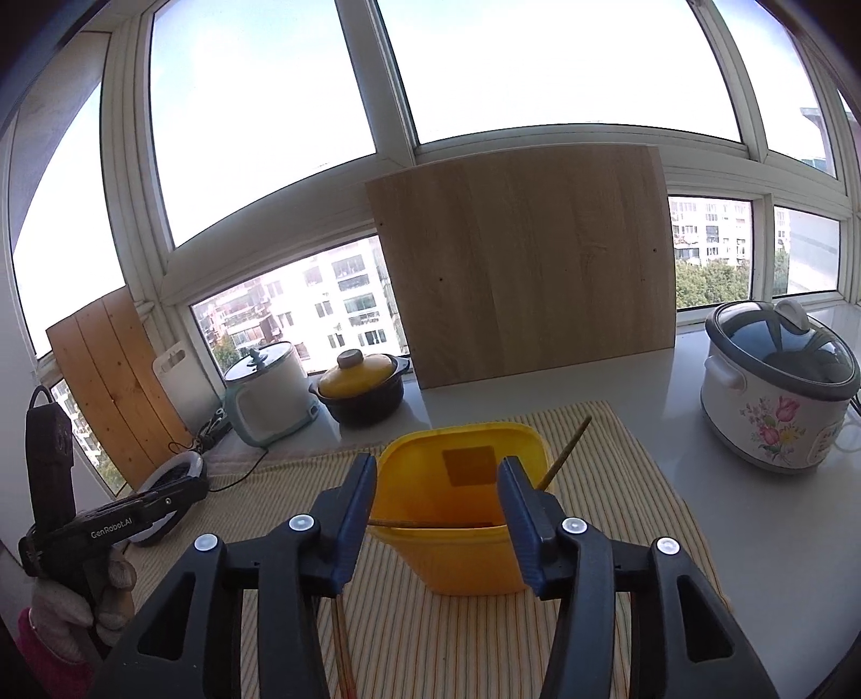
To centre the rice cooker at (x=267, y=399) in a zoomed-in view, which direction should the image itself be dragged, right or left?
A: right B: left
A: right
If the frame stays fixed, which way must the picture move to put the rice cooker in the centre, left or right?
A: left B: right
B: right
